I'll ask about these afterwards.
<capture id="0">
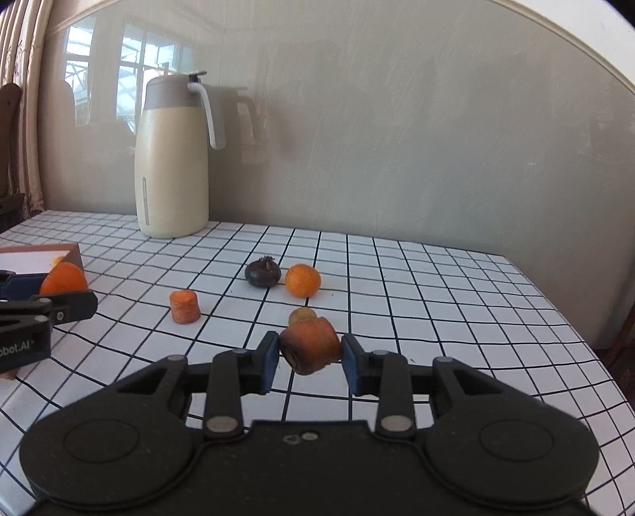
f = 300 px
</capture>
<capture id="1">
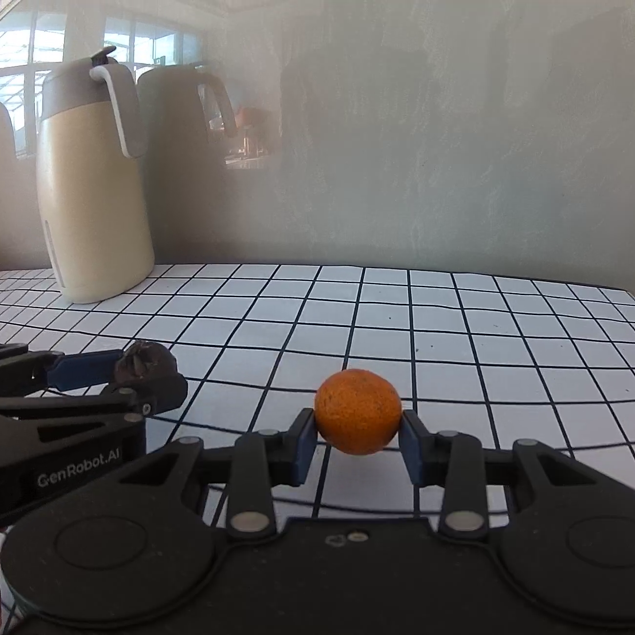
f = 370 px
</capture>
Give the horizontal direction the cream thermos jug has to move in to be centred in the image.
Right.
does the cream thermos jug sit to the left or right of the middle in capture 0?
Left.
